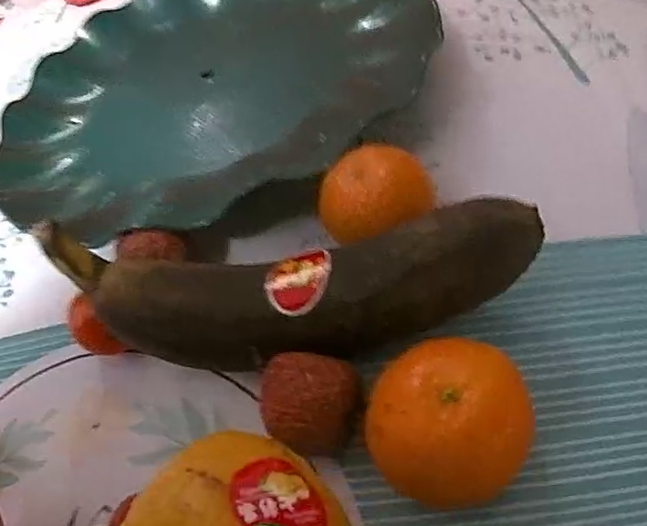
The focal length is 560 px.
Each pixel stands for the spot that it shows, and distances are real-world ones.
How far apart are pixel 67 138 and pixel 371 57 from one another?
0.163 metres

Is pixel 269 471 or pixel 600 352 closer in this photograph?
pixel 269 471

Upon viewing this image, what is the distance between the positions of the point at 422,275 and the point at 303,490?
0.243 ft

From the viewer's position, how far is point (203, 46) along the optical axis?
30.1cm

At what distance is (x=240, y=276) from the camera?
16.8 centimetres

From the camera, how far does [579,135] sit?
0.218 meters

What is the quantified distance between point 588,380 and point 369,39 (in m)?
0.186

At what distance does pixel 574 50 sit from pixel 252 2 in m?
0.186

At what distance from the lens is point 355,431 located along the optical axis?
165 millimetres

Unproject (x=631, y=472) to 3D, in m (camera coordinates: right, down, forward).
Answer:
(0.095, 0.056, 0.142)

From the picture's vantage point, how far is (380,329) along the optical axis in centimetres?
15.9

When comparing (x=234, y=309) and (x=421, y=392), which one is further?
(x=234, y=309)

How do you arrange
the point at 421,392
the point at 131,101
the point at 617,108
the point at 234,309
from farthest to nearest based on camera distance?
the point at 131,101 → the point at 617,108 → the point at 234,309 → the point at 421,392

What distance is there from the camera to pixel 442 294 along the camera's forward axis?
155mm

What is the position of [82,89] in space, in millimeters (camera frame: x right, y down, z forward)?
(-137, -111, 303)

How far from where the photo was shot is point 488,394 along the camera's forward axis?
0.428 feet

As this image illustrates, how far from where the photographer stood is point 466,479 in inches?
5.01
